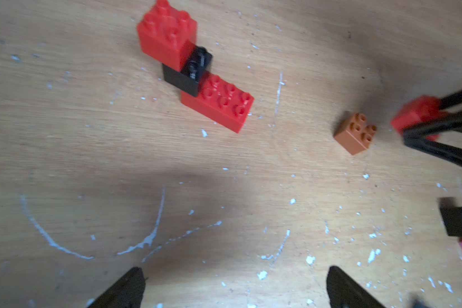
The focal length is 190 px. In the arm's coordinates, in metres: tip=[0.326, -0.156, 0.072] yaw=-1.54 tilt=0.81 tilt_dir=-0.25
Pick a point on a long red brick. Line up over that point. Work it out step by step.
Long red brick: pixel (219, 101)
Going straight down, the gripper lands at: (209, 259)
Offset right in the picture ≈ 0.002 m
Offset up in the picture ≈ 0.124 m
Picture right, in the arm's axes = (cos(yaw), sin(yaw)) = (cos(-1.54), sin(-1.54)) = (0.031, -1.000)
Picture up, in the arm's axes = (-sin(yaw), cos(yaw)) = (1.000, 0.031)
Move = offset right · picture right + offset up · picture up = 0.002 · (0.031, -1.000) + 0.124 · (1.000, 0.031) = (0.124, 0.002) m
Target = tip + move = (0.326, -0.156) + (0.124, 0.002) = (0.450, -0.154) m
Distance to move = √(0.124² + 0.002²) = 0.124 m
Already lined up (within 0.02 m)? 0.124 ≥ 0.02, so no
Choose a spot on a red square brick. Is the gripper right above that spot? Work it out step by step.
Red square brick: pixel (167, 35)
Going straight down, the gripper lands at: (209, 259)
Offset right in the picture ≈ -0.043 m
Offset up in the picture ≈ 0.140 m
Picture right, in the arm's axes = (cos(yaw), sin(yaw)) = (cos(-1.54), sin(-1.54)) = (0.031, -1.000)
Picture up, in the arm's axes = (-sin(yaw), cos(yaw)) = (1.000, 0.031)
Move = offset right · picture right + offset up · picture up = -0.043 · (0.031, -1.000) + 0.140 · (1.000, 0.031) = (0.139, 0.047) m
Target = tip + move = (0.326, -0.156) + (0.139, 0.047) = (0.465, -0.109) m
Distance to move = √(0.139² + 0.047²) = 0.147 m
Lined up (within 0.02 m)? 0.147 ≥ 0.02, so no
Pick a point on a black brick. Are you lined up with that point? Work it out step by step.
Black brick: pixel (189, 72)
Going straight down, the gripper lands at: (209, 259)
Offset right in the picture ≈ -0.027 m
Offset up in the picture ≈ 0.134 m
Picture right, in the arm's axes = (cos(yaw), sin(yaw)) = (cos(-1.54), sin(-1.54)) = (0.031, -1.000)
Picture up, in the arm's axes = (-sin(yaw), cos(yaw)) = (1.000, 0.031)
Move = offset right · picture right + offset up · picture up = -0.027 · (0.031, -1.000) + 0.134 · (1.000, 0.031) = (0.133, 0.031) m
Target = tip + move = (0.326, -0.156) + (0.133, 0.031) = (0.459, -0.125) m
Distance to move = √(0.133² + 0.031²) = 0.137 m
Lined up (within 0.02 m)? 0.137 ≥ 0.02, so no
